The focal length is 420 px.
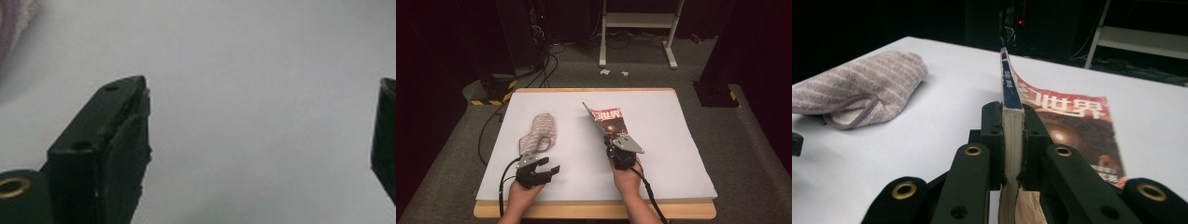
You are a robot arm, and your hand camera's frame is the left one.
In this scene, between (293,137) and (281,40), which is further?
(281,40)

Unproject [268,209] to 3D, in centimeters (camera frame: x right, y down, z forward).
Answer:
(2.2, 3.1, 13.4)

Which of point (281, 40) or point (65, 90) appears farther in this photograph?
point (281, 40)

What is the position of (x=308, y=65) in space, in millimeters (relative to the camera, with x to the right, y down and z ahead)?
(47, -20, 174)

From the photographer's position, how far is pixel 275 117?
156 mm

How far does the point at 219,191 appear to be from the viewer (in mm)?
136

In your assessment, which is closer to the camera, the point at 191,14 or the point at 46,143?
the point at 46,143

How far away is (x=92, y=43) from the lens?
0.16 metres

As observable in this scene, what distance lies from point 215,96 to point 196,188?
0.123 ft

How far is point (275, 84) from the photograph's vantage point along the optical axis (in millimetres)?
165

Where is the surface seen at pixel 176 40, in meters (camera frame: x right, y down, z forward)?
(-0.008, -0.029, 0.171)

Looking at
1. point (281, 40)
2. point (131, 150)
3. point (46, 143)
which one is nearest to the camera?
point (131, 150)

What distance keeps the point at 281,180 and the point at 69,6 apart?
10.9cm

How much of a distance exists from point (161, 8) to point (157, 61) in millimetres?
31

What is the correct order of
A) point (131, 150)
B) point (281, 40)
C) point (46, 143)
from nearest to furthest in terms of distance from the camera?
1. point (131, 150)
2. point (46, 143)
3. point (281, 40)

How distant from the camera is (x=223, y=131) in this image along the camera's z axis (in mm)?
149

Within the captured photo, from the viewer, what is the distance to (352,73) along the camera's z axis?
0.574ft

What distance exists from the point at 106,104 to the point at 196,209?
60mm

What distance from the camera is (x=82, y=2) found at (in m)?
0.18

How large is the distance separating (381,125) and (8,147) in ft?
0.35

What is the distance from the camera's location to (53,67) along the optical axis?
6.09 inches

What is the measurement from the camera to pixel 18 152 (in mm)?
134

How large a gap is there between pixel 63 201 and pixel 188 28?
0.390 feet
